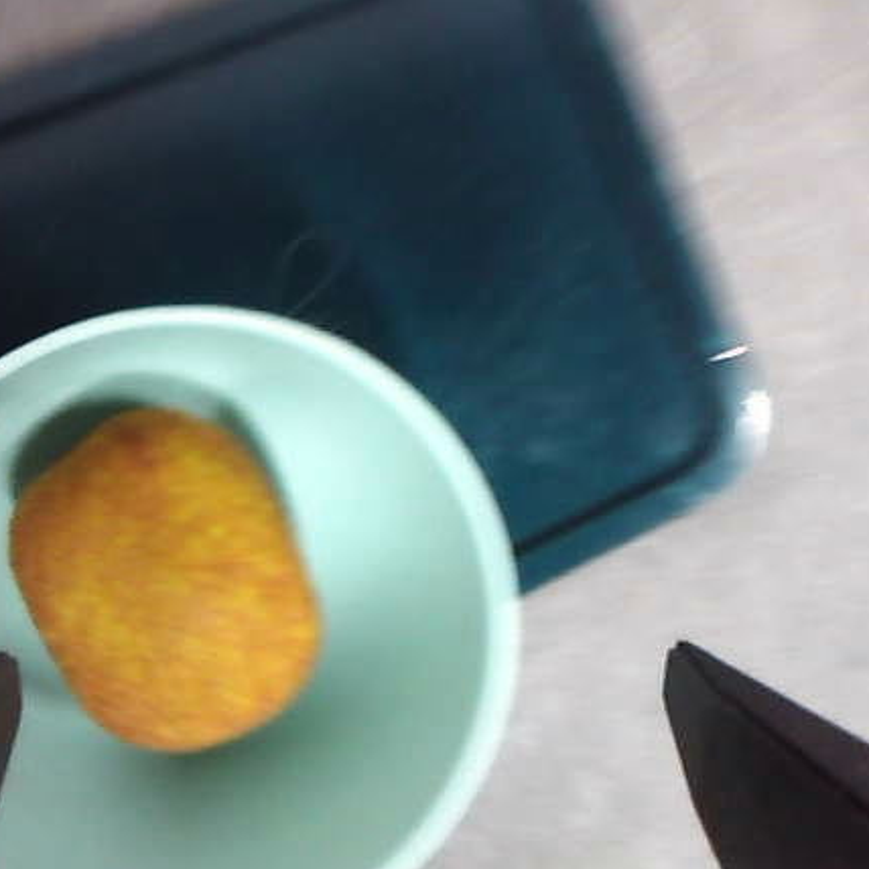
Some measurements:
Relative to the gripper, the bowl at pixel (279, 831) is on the left.
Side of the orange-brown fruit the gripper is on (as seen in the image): right
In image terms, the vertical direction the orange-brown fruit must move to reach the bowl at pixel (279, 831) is down.
